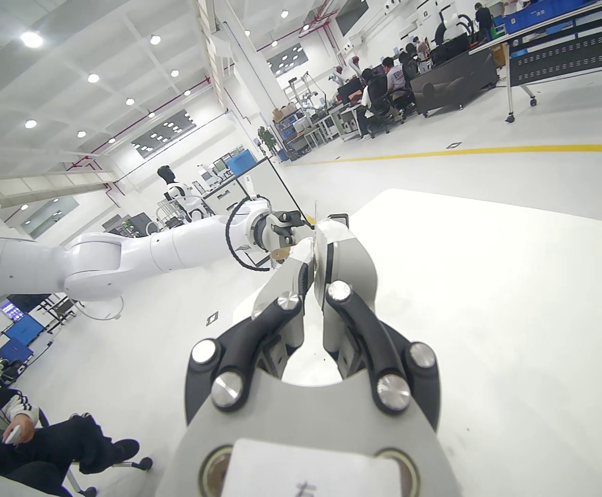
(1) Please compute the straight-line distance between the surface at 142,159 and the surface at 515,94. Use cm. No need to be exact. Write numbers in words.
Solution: eight hundred five centimetres
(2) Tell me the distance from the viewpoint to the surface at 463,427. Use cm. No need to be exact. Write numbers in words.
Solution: twenty centimetres
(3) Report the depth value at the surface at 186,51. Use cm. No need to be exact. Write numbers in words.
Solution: four hundred fifty-seven centimetres
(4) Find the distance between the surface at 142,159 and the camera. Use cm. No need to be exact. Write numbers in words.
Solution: five hundred ninety-five centimetres
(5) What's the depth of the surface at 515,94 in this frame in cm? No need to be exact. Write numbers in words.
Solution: two hundred eighty-one centimetres
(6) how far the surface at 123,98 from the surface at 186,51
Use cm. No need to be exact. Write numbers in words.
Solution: one hundred seventy-five centimetres
